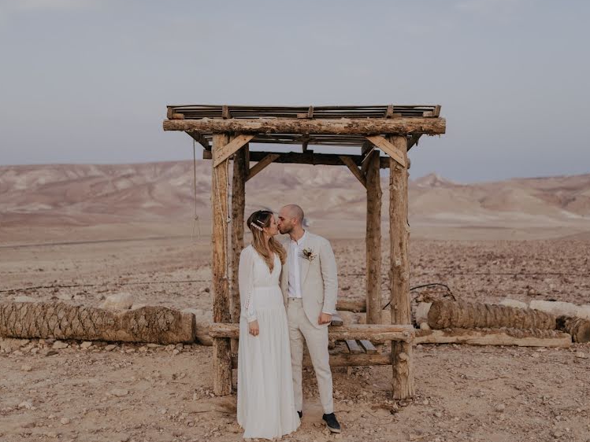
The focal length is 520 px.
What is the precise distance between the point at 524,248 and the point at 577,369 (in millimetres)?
16016

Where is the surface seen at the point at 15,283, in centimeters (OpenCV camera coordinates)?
(-823, 184, 1522)

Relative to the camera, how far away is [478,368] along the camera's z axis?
726 centimetres

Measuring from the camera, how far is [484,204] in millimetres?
64288

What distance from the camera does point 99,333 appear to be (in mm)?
8042

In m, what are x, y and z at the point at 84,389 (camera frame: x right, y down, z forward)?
(-2.61, 2.10, 6.41)

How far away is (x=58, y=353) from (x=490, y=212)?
58108 mm

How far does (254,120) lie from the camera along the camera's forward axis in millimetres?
6101

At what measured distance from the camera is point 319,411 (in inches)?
228

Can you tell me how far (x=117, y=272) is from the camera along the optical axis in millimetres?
18487

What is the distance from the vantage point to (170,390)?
6.42m

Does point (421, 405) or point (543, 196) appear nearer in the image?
point (421, 405)

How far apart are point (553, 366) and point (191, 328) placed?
211 inches

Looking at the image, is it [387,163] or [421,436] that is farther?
[387,163]

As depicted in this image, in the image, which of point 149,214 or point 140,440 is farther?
point 149,214

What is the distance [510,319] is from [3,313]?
26.5ft

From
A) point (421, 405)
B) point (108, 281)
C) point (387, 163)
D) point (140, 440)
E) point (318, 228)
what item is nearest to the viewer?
point (140, 440)

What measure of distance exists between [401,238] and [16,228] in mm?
37006

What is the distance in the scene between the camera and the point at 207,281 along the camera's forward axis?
15.6 metres

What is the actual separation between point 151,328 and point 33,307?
1.90 metres

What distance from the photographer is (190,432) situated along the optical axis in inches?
207

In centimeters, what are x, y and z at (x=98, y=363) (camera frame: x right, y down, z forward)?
(-281, 205, 740)

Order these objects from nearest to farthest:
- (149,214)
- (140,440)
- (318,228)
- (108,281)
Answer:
(140,440)
(108,281)
(318,228)
(149,214)
